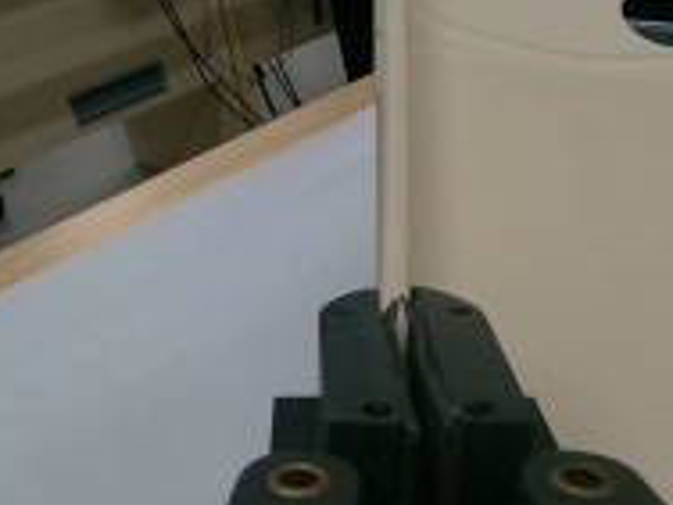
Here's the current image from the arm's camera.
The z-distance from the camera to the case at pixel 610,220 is 5.0 inches.
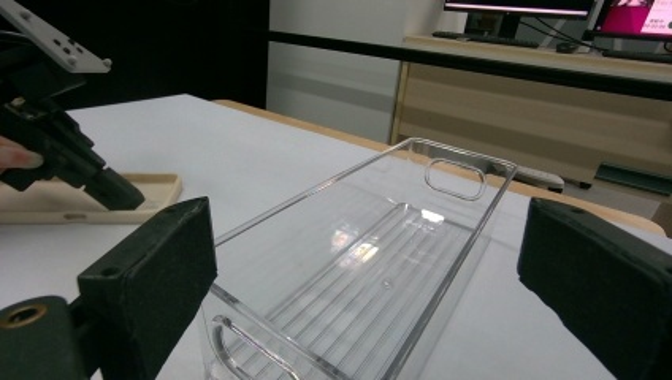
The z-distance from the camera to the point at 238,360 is 6.1 inches.
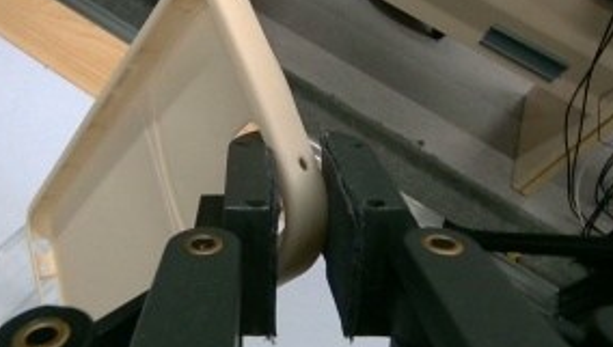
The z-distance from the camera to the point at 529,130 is 65.3 inches.
